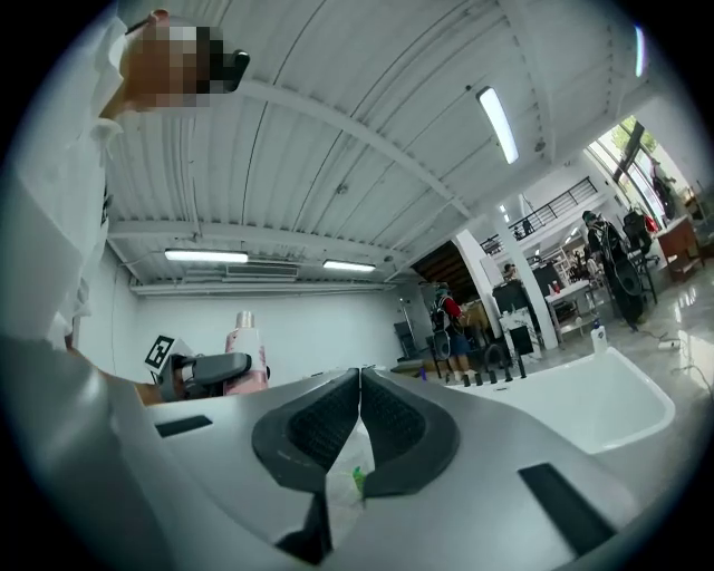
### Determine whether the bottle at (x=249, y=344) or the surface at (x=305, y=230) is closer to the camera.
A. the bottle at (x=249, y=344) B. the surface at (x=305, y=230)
A.

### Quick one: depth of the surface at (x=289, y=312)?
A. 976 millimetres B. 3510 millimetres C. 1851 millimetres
B.

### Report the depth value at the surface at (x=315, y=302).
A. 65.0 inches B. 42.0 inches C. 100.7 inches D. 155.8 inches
D.

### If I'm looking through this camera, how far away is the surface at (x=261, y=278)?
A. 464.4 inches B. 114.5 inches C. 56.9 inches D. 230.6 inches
B.

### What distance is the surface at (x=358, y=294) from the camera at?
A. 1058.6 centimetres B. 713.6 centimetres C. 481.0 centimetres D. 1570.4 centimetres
C.

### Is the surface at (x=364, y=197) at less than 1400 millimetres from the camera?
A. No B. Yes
A.

